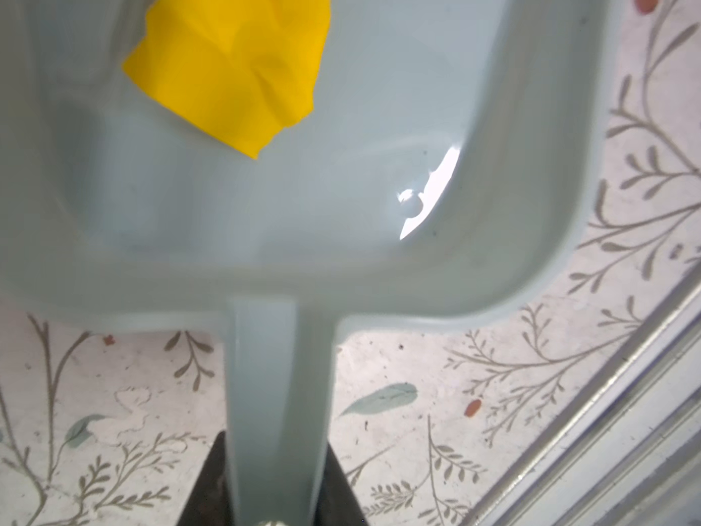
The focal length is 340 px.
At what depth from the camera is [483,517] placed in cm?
18.2

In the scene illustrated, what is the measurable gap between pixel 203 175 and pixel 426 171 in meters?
0.059

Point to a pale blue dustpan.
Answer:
(391, 281)

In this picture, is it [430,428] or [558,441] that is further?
[558,441]

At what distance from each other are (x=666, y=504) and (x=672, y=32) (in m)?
0.195

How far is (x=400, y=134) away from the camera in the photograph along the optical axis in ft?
0.305

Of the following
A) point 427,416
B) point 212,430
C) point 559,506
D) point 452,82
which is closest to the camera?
point 452,82

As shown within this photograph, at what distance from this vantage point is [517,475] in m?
0.175

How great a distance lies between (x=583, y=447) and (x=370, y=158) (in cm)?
15.9

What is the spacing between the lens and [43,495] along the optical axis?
11.4cm

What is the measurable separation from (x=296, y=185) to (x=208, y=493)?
7.0 centimetres

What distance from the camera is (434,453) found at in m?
0.156

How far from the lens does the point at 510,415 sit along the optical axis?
0.516 ft

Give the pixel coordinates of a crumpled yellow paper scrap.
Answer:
(233, 50)

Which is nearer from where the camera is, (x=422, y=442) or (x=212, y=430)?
(x=212, y=430)

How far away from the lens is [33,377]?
95 millimetres

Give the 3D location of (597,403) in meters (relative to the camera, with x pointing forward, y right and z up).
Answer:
(0.165, 0.095, -0.053)

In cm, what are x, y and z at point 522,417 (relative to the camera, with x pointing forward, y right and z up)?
(15.9, 6.6, -5.9)

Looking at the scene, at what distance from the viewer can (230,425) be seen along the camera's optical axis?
0.212 feet
